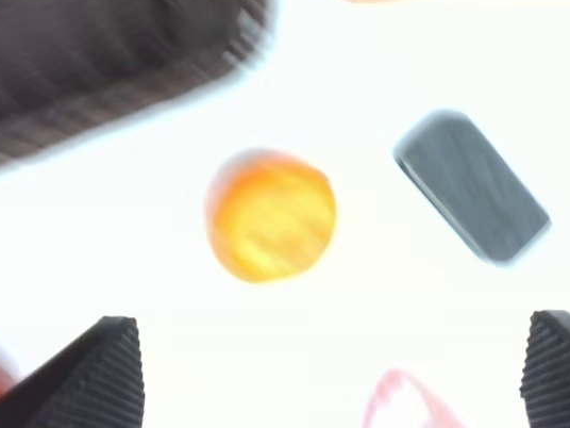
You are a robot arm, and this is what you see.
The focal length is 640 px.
The orange is located 21.0cm from the end effector's fingertips.
